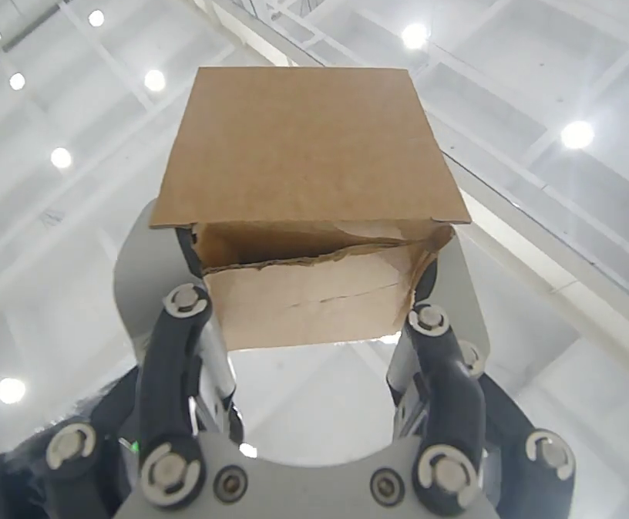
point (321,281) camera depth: 119 millimetres
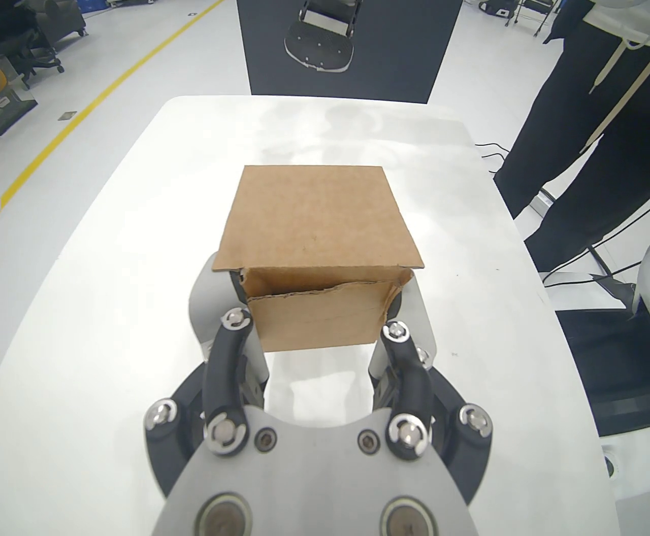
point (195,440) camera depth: 73 millimetres
